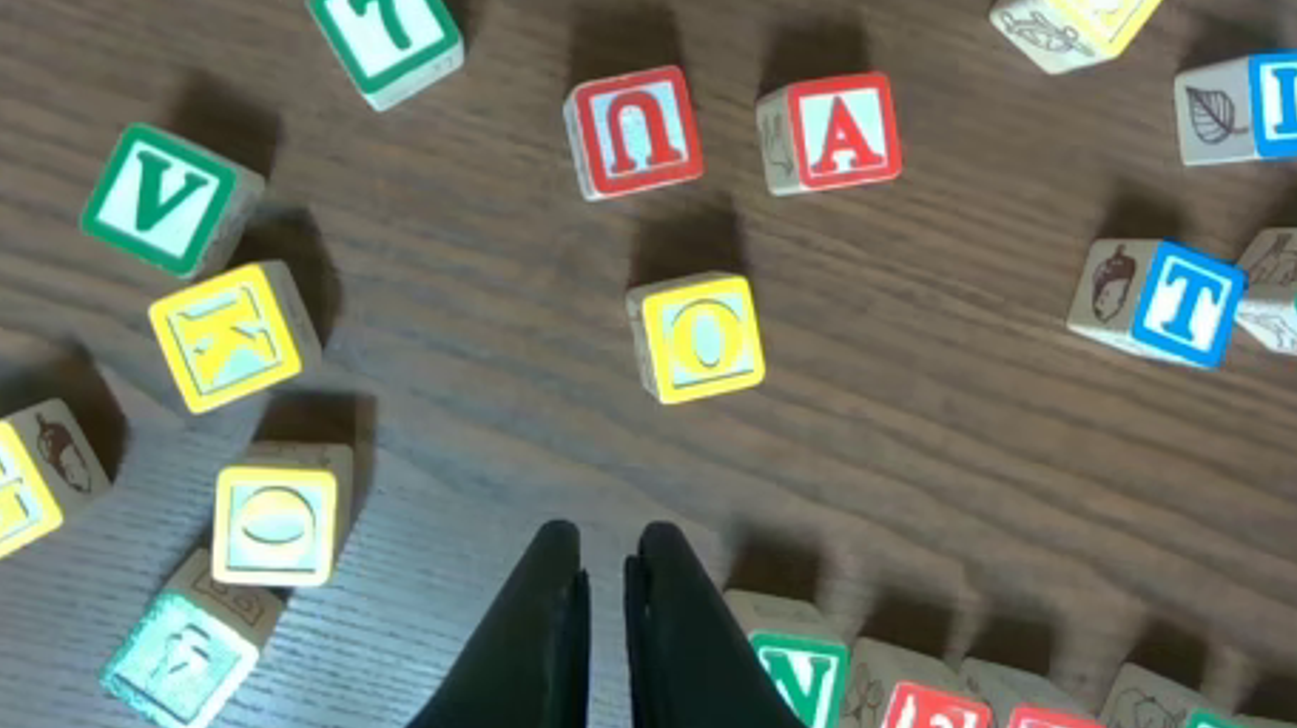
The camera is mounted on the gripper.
If the yellow cube at column 692, row 314 and the green cube at column 382, row 18 exchange spots in this image, where does the yellow cube at column 692, row 314 sit relative to the green cube at column 382, row 18, left or right? left
To push the green cube at column 382, row 18 out of the shot without it ever being centred, should the camera turn left or right? right
